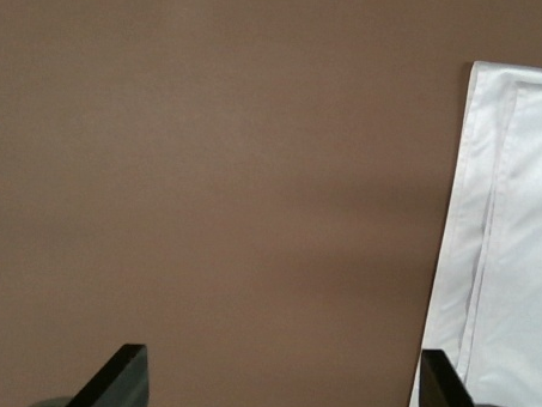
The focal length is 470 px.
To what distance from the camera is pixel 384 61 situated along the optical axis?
1.532 ft

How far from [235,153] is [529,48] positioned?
0.33m

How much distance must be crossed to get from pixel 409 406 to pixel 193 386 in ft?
0.78

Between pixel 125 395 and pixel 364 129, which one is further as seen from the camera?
pixel 364 129

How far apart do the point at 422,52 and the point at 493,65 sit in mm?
74

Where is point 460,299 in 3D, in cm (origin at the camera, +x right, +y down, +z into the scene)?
(20.2, 10.3, 48.0)

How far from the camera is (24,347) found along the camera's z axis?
52.4 centimetres

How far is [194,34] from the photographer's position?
48.0cm

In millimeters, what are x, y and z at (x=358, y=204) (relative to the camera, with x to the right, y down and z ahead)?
(92, 1, 482)

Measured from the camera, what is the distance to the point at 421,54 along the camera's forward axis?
1.519ft

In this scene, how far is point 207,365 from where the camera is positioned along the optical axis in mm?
510

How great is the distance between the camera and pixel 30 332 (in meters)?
0.52

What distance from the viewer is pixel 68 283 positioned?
0.51 m

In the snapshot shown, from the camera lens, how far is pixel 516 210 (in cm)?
46.6

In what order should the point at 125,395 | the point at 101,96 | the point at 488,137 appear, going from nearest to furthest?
the point at 125,395 < the point at 488,137 < the point at 101,96

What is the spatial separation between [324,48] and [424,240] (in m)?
0.23

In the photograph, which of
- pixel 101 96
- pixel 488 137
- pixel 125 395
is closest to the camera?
pixel 125 395

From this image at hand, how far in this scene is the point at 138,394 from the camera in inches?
5.87

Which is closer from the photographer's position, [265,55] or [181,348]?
[265,55]

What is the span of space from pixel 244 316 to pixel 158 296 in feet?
0.31

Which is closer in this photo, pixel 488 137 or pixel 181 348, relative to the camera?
pixel 488 137

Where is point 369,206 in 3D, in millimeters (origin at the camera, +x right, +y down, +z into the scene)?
(104, 3, 481)

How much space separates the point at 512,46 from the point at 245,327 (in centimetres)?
40.7
